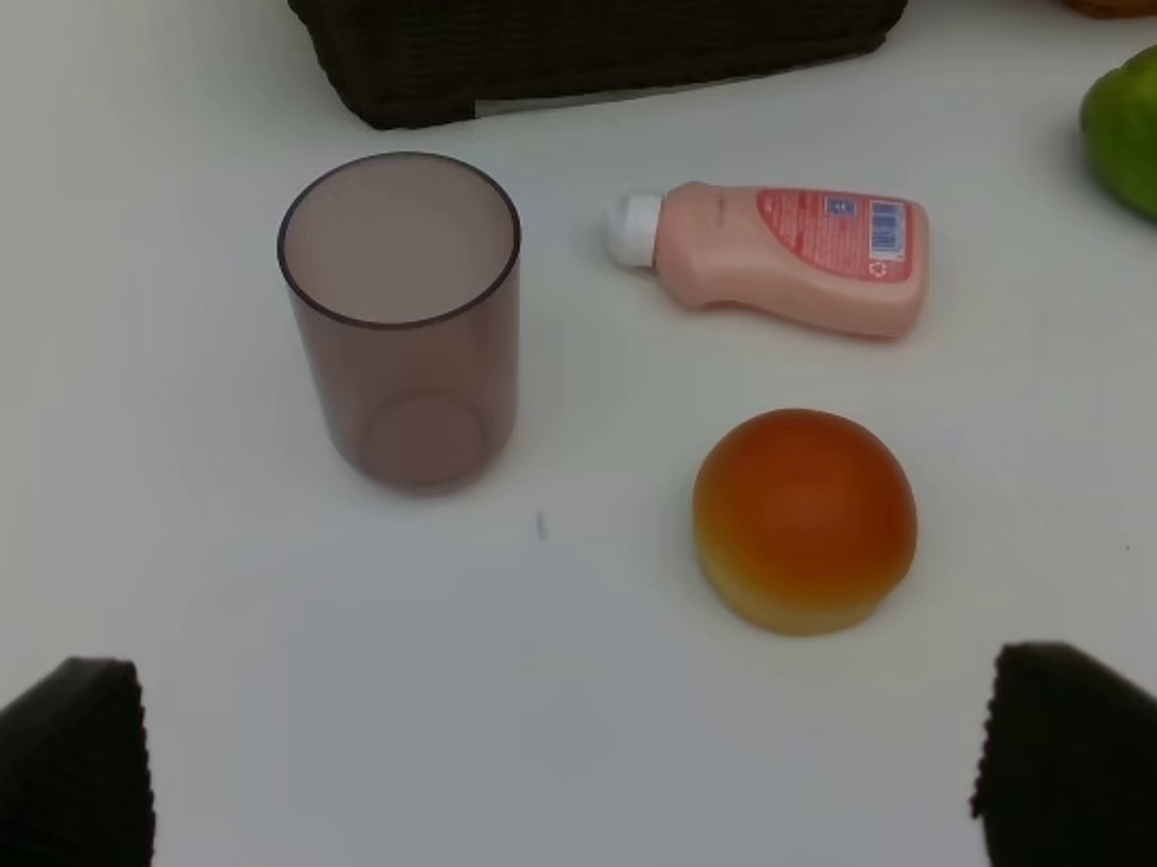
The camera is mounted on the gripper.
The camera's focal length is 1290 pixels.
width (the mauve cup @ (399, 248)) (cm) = 6.5
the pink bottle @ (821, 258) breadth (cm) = 4.2
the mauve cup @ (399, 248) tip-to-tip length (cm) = 10.7
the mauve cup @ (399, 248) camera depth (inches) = 15.4
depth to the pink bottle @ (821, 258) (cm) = 44.9
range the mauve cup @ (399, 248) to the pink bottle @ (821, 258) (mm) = 152
